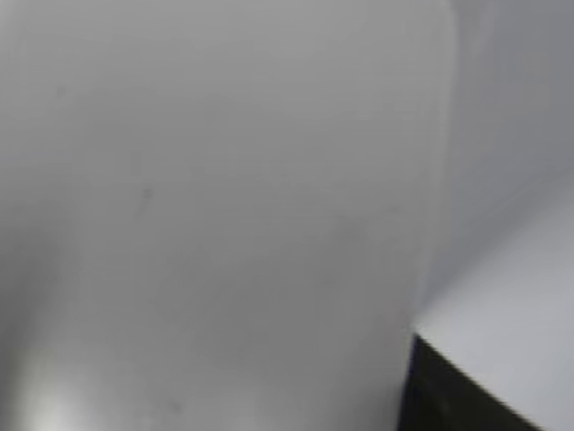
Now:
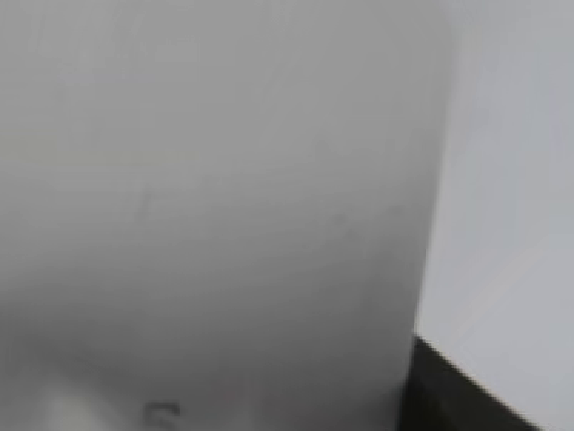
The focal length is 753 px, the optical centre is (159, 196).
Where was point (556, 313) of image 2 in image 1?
out of view
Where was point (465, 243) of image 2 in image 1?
out of view
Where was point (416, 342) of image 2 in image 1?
on the gripper
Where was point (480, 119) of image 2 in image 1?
out of view
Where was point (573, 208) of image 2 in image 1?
out of view
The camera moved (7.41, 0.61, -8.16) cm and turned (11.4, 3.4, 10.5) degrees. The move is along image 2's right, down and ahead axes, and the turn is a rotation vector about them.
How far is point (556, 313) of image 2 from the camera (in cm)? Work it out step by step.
Match in image 1: out of view, so can't triangulate
Depth ≈ 22.4 cm
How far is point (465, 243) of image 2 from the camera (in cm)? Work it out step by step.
Match in image 1: out of view, so can't triangulate
Depth ≈ 21.6 cm
